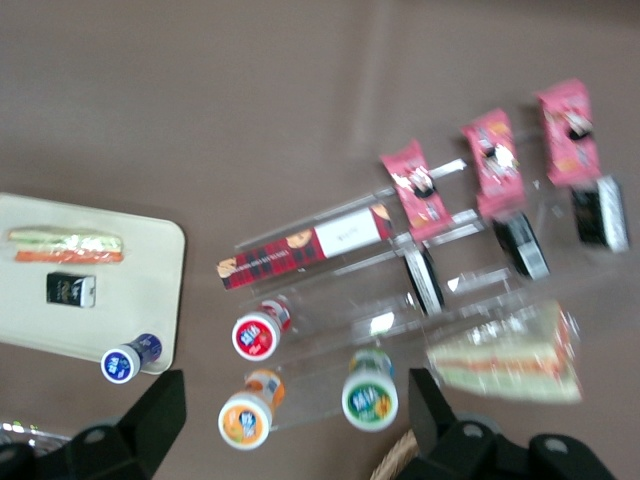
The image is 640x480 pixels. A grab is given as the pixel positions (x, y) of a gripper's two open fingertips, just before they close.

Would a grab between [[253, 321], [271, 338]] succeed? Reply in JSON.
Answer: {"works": false, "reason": "too_narrow"}

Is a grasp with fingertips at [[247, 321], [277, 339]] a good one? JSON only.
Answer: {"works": false, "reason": "too_narrow"}

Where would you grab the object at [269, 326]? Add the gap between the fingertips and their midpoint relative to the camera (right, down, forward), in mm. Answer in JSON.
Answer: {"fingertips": [[240, 308], [283, 352]], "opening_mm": 77, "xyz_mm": [-78, 112, 482]}

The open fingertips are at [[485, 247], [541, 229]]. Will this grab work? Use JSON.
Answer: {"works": true}

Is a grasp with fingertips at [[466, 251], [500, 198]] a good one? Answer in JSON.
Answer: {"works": false, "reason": "slips"}

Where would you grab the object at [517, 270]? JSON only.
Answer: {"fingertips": [[495, 254], [537, 235]]}

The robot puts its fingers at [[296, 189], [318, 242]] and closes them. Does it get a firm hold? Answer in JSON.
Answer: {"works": false, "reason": "finger_hits_object"}

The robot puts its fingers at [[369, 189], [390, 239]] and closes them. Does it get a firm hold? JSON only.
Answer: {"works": false, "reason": "off_balance"}

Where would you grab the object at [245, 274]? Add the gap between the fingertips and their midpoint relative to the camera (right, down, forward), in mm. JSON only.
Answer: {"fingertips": [[299, 224], [314, 268]], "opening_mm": 64, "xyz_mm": [-24, 9, 528]}

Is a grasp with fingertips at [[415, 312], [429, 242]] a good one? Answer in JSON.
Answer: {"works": true}

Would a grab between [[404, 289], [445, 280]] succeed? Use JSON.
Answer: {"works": true}

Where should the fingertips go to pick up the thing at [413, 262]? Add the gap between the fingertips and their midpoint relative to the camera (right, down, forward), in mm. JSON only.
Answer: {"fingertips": [[402, 283], [442, 271]], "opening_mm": 52, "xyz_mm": [121, 46, 477]}

